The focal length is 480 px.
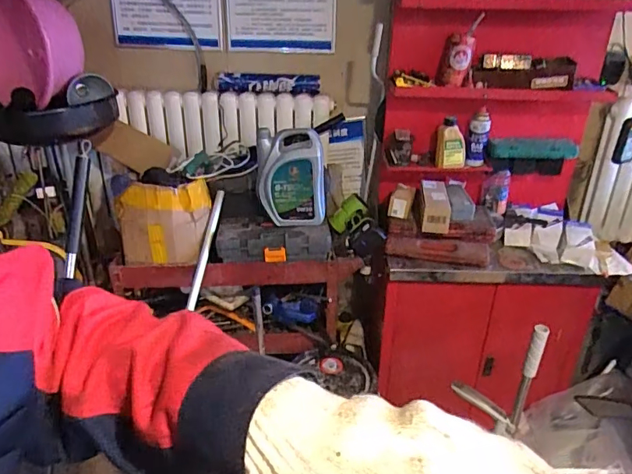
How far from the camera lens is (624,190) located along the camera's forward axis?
76.41 inches

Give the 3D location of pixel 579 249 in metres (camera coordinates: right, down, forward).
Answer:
(0.859, 0.039, 1.581)

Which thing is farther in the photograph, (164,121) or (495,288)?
(164,121)

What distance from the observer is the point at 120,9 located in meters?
1.856

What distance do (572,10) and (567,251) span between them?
2.436 feet

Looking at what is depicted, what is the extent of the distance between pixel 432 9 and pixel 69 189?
56.87 inches

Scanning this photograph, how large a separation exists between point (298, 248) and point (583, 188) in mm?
1275

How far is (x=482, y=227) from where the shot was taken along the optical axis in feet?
5.209

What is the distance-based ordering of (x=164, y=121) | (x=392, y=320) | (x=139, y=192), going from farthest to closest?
(x=164, y=121) > (x=392, y=320) > (x=139, y=192)

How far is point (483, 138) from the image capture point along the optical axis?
1659 mm

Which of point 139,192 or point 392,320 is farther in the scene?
point 392,320

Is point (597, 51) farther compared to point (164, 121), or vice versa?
point (164, 121)

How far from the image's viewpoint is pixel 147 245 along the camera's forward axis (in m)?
1.589

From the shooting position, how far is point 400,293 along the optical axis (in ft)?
5.372

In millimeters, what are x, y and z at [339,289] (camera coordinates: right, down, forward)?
(104, 235, 2169)

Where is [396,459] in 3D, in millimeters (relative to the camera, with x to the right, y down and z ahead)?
(37, 102, 223)

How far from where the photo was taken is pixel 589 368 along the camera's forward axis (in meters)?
1.874

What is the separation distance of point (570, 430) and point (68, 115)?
6.406 ft

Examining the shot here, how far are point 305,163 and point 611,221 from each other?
53.86 inches

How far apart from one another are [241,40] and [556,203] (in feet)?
4.445

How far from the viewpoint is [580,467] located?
1457mm

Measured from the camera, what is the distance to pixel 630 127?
1.396 meters

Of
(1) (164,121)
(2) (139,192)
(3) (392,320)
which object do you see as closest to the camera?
(2) (139,192)
